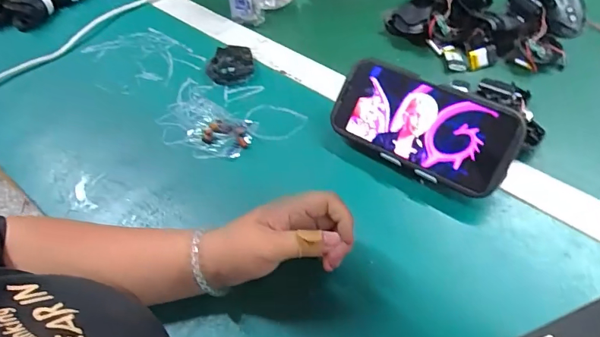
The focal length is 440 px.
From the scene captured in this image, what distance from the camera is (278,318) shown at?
1.253 feet

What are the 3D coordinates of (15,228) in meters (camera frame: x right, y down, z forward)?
(-0.244, 0.052, 0.380)

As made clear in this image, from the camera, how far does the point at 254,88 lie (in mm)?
534

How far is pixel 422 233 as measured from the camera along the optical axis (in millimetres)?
410

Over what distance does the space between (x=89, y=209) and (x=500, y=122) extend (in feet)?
1.373

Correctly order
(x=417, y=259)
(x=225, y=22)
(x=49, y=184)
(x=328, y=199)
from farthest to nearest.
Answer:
(x=225, y=22) > (x=49, y=184) > (x=417, y=259) > (x=328, y=199)

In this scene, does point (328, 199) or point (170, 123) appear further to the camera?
point (170, 123)

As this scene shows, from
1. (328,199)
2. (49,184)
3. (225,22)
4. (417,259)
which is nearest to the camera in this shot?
(328,199)

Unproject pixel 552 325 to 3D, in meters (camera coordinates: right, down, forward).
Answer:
(0.197, 0.123, 0.346)

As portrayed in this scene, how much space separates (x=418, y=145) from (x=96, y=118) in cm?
39.1

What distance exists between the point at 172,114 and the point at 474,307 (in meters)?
0.384

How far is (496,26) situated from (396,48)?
0.117 metres

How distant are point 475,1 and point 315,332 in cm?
44.4

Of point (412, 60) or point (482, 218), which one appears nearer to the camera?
point (482, 218)

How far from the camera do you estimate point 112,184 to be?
487 millimetres

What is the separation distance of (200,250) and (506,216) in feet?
0.894

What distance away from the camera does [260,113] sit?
512mm

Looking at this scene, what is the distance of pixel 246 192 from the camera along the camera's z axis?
0.469 m

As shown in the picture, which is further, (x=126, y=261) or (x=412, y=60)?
(x=412, y=60)

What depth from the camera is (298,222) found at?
35.7 cm

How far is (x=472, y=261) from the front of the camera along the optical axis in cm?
38.8

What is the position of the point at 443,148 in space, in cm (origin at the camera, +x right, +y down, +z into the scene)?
(13.3, -1.9, 41.0)

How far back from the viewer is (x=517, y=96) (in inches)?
18.23
